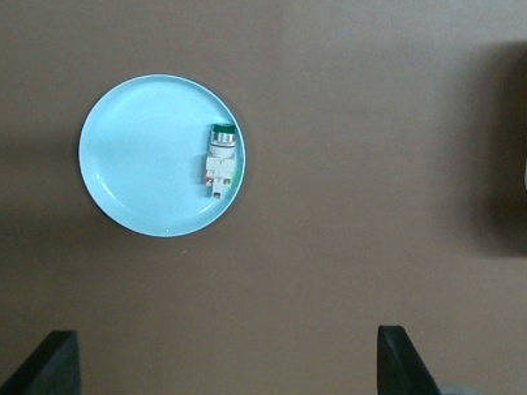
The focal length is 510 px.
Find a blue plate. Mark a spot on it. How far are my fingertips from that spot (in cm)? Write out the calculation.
Where the fingertips would meet: at (230, 339), depth ≈ 16.4 cm
Blue plate: at (144, 144), depth ≈ 57.6 cm
Forward = object depth − fingertip depth = 57.6 − 16.4 = 41.2 cm
Right of the fingertips ≈ -12.4 cm
Down from the fingertips ≈ -6.8 cm
Straight-line distance = √(forward² + right² + down²) = √(41.2² + (-12.4)² + (-6.8)²) = 43.6 cm
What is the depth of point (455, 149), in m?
0.583
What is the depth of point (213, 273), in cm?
60.8
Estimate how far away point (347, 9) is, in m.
0.552
